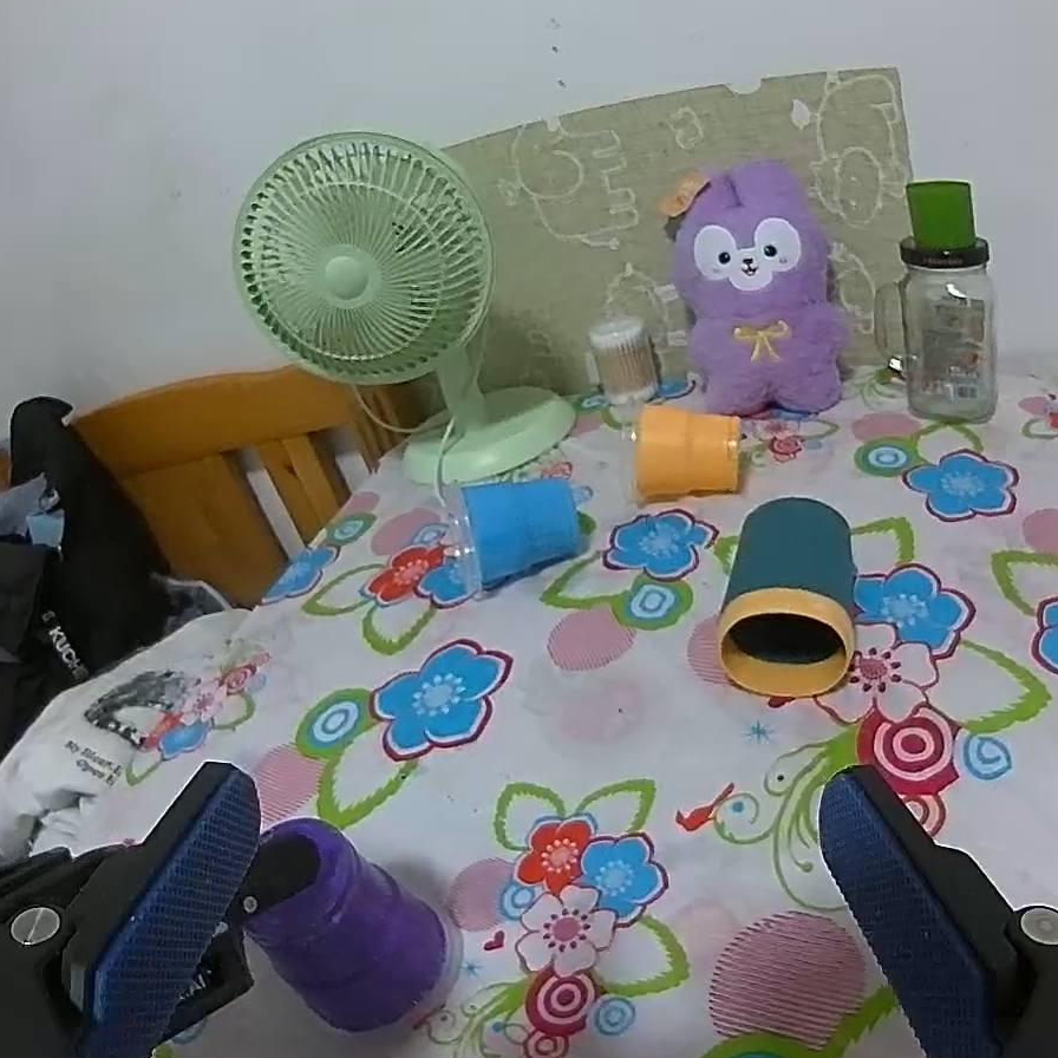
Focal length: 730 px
Q: Quick one: is the orange cup at column 684, row 451 under 50 mm wide?
A: No.
Q: whats closer to the camera the blue cup at column 514, row 526 or the purple plush toy at column 750, row 249
A: The blue cup.
Q: Where along the depth axis is the orange cup at column 684, row 451, counting from the camera? Report lengths in millimeters.
A: 490 mm.
Q: How wide should I open the fingers to get around the blue cup at column 514, row 526? Report lengths in millimeters.
A: 80 mm.
Q: how far apart the orange cup at column 684, row 451 and the green fan at column 363, row 237
Report lengths in millimeters.
A: 287 mm.
